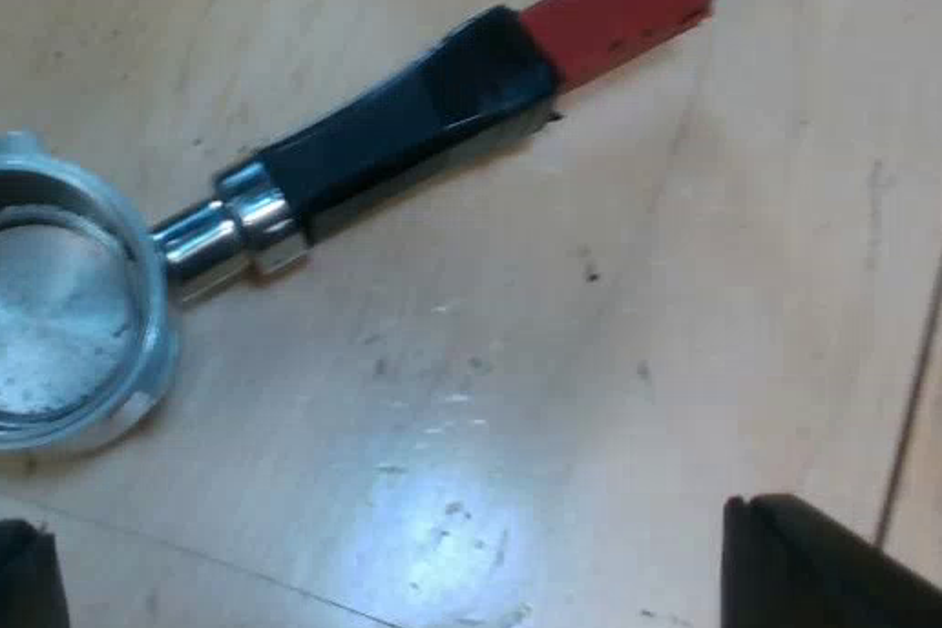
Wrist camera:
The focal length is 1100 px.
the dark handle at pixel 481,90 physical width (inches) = 1
